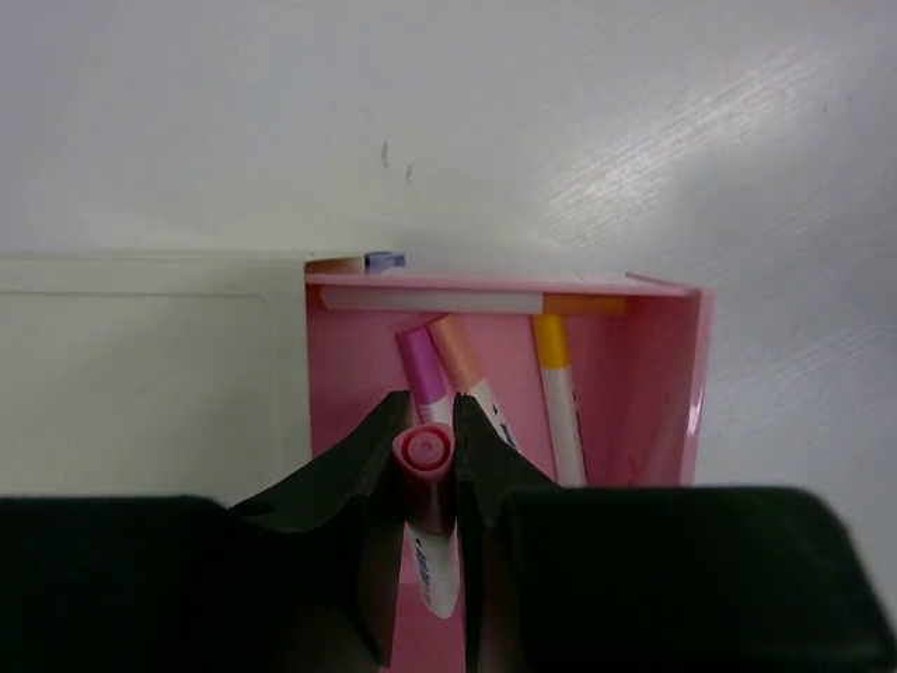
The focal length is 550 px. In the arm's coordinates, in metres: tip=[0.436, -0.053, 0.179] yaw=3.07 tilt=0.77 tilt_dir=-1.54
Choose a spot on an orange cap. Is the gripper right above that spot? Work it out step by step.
Orange cap: at (459, 358)
Going straight down, the gripper lands at: (454, 363)
Offset right in the picture ≈ 0.002 m
Offset up in the picture ≈ 0.002 m
Picture right, in the arm's axes = (cos(yaw), sin(yaw)) = (cos(3.07), sin(3.07)) = (-0.997, 0.072)
Picture up, in the arm's axes = (-sin(yaw), cos(yaw)) = (-0.072, -0.997)
Move = offset right * picture right + offset up * picture up = 0.002 * (-0.997, 0.072) + 0.002 * (-0.072, -0.997) = (-0.002, -0.002) m
Target = tip + move = (0.436, -0.053) + (-0.002, -0.002) = (0.434, -0.055) m
Length of the move = sqrt((-0.002)^2 + (-0.002)^2) = 0.003 m
Lined up (within 0.02 m)? 0.003 < 0.02, so yes
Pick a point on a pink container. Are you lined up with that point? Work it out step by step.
Pink container: at (639, 356)
Going straight down, the gripper lands at: (454, 363)
Offset right in the picture ≈ 0.069 m
Offset up in the picture ≈ 0.006 m
Picture right, in the arm's axes = (cos(yaw), sin(yaw)) = (cos(3.07), sin(3.07)) = (-0.997, 0.072)
Picture up, in the arm's axes = (-sin(yaw), cos(yaw)) = (-0.072, -0.997)
Move = offset right * picture right + offset up * picture up = 0.069 * (-0.997, 0.072) + 0.006 * (-0.072, -0.997) = (-0.069, -0.001) m
Target = tip + move = (0.436, -0.053) + (-0.069, -0.001) = (0.367, -0.054) m
Length of the move = sqrt((-0.069)^2 + (-0.001)^2) = 0.069 m
Lined up (within 0.02 m)? 0.069 >= 0.02, so no
